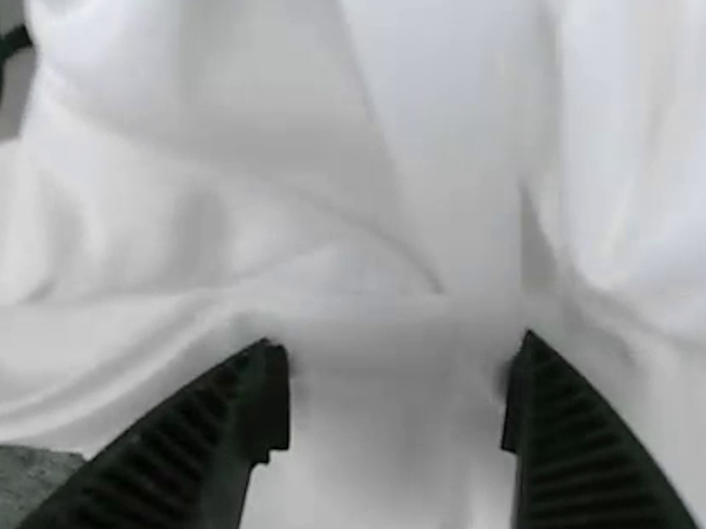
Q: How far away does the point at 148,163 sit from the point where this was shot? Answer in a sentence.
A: That's 10.9 centimetres.
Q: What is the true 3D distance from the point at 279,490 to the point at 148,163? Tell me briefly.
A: Approximately 7.2 centimetres.
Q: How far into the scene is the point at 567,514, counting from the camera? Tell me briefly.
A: Somewhere near 9.1 centimetres.
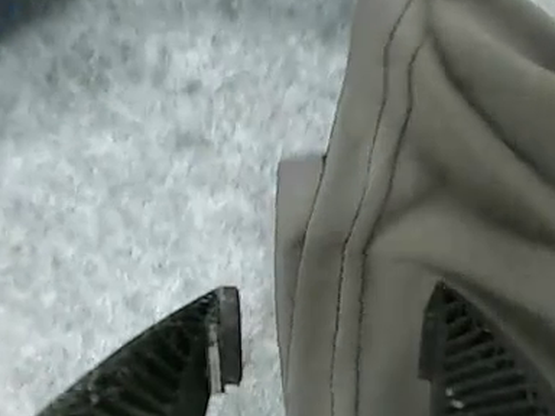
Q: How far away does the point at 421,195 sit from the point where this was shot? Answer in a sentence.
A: That's 16.1 centimetres.
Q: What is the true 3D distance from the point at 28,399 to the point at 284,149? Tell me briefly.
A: Approximately 9.0 centimetres.
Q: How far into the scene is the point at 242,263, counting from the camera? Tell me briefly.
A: Somewhere near 17.1 centimetres.
